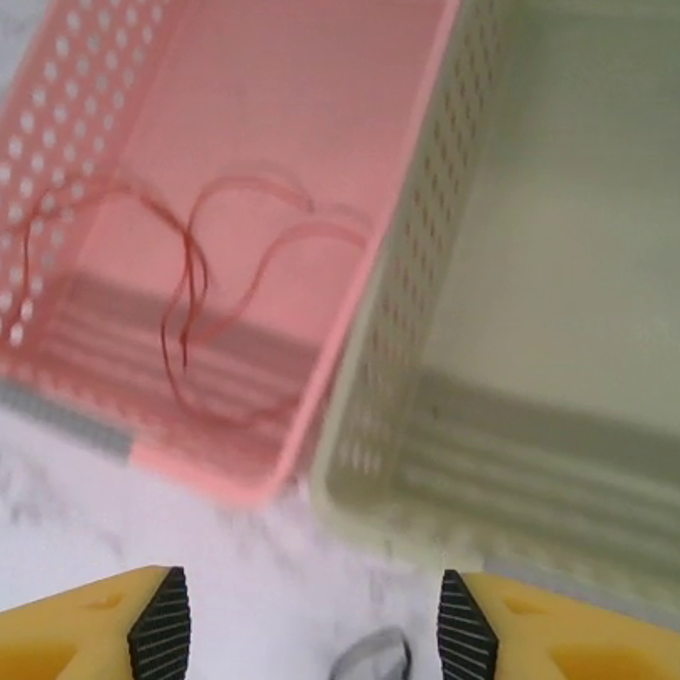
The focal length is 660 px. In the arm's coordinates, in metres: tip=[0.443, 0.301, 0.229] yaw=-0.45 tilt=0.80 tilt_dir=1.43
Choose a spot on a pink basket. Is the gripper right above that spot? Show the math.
Pink basket: pixel (182, 62)
Going straight down, the gripper lands at: (434, 572)
Offset right in the picture ≈ -0.146 m
Offset up in the picture ≈ 0.290 m
Picture right, in the arm's axes = (cos(yaw), sin(yaw)) = (cos(-0.45), sin(-0.45)) = (0.900, -0.435)
Picture up, in the arm's axes = (-sin(yaw), cos(yaw)) = (0.435, 0.900)
Move = offset right * picture right + offset up * picture up = -0.146 * (0.900, -0.435) + 0.290 * (0.435, 0.900) = (-0.005, 0.325) m
Goal = tip + move = (0.443, 0.301) + (-0.005, 0.325) = (0.438, 0.626) m
Distance to move = sqrt((-0.005)^2 + 0.325^2) = 0.325 m
Lined up (within 0.02 m)? 0.325 >= 0.02, so no
